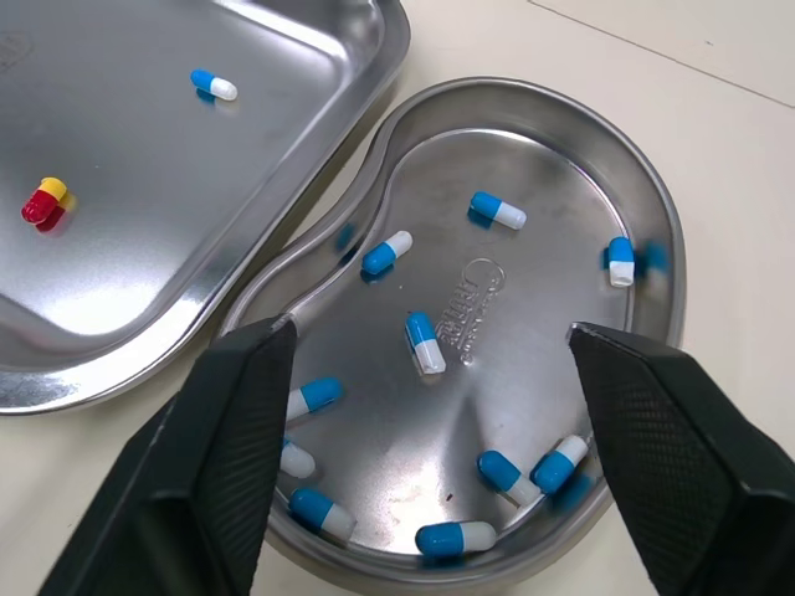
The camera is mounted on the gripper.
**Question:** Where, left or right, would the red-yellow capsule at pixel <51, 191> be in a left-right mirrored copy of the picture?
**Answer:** Right.

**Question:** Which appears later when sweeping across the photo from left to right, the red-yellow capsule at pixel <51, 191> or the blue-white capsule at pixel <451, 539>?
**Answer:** The blue-white capsule.

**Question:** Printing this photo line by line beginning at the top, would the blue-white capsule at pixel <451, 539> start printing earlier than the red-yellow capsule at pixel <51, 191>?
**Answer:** No.

